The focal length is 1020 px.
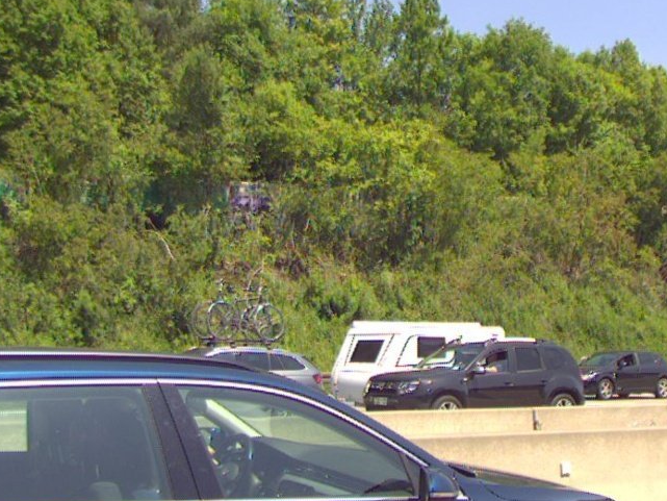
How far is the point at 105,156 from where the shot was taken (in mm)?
34957

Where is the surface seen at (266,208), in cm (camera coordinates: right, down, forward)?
(-272, -157, 4146)

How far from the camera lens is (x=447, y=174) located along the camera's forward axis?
4246 centimetres

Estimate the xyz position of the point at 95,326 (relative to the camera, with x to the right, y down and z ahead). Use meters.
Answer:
(-7.67, 2.34, 32.48)

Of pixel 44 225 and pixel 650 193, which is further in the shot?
pixel 650 193

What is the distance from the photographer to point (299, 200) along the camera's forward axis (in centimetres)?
4133

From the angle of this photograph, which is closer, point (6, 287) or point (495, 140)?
point (6, 287)

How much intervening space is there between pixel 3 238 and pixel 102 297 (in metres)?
3.84

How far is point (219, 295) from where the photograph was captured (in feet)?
119

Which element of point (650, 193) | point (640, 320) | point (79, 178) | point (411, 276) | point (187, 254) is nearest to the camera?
point (79, 178)

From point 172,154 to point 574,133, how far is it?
89.7ft

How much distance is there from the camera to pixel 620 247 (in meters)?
51.3

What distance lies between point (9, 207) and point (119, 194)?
3644 millimetres

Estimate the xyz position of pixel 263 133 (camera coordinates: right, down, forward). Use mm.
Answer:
(-3011, -4674, 43871)

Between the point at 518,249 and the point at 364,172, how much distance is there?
23.6 ft

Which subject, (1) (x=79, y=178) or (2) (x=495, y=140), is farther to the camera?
(2) (x=495, y=140)

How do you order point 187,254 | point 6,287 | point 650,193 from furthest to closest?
point 650,193 > point 187,254 > point 6,287

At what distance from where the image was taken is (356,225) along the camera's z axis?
43957 millimetres

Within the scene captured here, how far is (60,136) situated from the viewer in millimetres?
33542

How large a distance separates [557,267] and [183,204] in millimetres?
20076

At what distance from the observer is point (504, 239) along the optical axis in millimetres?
45684

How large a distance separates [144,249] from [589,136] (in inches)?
1192

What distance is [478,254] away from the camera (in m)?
44.5
